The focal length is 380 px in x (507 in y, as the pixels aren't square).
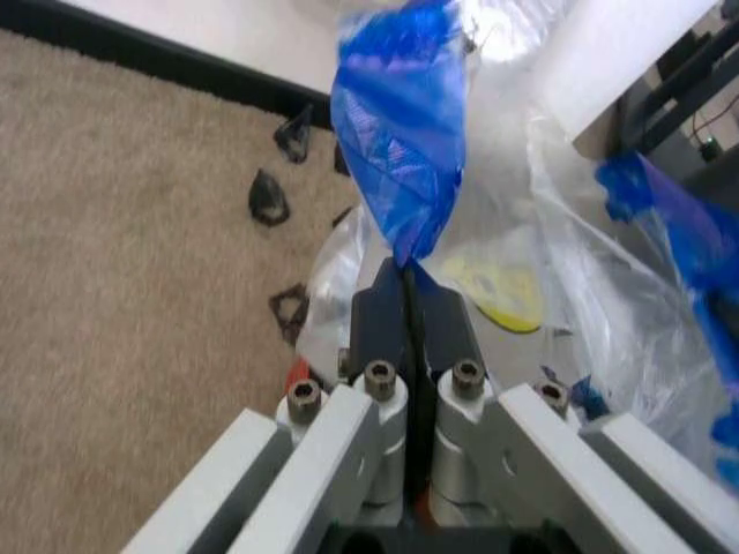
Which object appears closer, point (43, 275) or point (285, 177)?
point (43, 275)

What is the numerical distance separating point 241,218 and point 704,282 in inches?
18.63

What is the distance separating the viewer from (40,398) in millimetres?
345

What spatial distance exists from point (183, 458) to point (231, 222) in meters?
0.224

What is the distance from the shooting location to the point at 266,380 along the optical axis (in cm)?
44.8

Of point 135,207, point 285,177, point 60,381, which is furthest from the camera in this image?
point 285,177

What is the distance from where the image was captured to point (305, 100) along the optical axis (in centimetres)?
57.5

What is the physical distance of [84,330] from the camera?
1.238ft

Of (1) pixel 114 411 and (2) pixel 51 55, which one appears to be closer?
(1) pixel 114 411

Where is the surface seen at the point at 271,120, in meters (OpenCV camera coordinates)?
(-0.148, -0.182, 0.573)

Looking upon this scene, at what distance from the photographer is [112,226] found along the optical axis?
422 mm

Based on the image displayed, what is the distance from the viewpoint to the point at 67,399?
0.353m

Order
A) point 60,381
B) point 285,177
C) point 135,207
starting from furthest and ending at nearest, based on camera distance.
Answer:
1. point 285,177
2. point 135,207
3. point 60,381

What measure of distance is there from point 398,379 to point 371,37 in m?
0.101

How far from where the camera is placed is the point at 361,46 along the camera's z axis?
0.466 feet

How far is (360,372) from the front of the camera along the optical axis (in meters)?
0.093

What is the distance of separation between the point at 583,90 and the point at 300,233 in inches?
20.65

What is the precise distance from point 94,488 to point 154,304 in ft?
0.478

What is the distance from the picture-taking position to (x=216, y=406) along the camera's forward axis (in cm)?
41.3

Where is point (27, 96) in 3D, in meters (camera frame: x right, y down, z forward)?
(-0.390, -0.157, 0.424)

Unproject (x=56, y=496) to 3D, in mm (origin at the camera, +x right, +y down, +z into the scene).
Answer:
(-277, 144, 328)

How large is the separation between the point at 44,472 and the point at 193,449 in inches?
4.77
